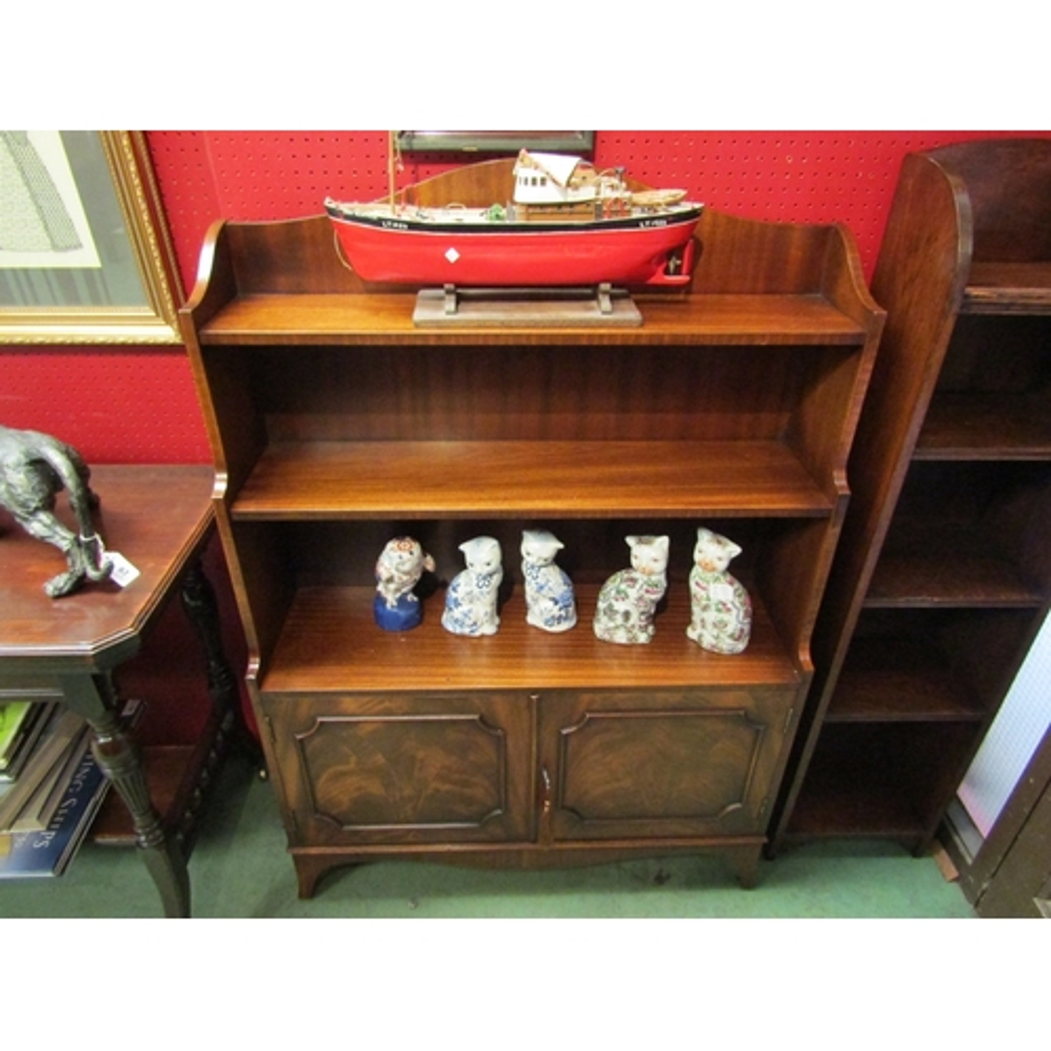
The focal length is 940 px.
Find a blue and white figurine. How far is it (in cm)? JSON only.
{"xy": [545, 583], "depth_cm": 140.4}
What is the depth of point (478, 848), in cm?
154.3
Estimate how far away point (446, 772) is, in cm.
145.3
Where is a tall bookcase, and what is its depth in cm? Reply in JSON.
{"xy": [499, 471], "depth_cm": 133.1}
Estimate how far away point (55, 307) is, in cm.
136.7
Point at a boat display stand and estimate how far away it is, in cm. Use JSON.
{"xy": [526, 307], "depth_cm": 119.6}
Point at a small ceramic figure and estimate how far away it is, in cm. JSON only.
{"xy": [717, 598], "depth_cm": 137.9}
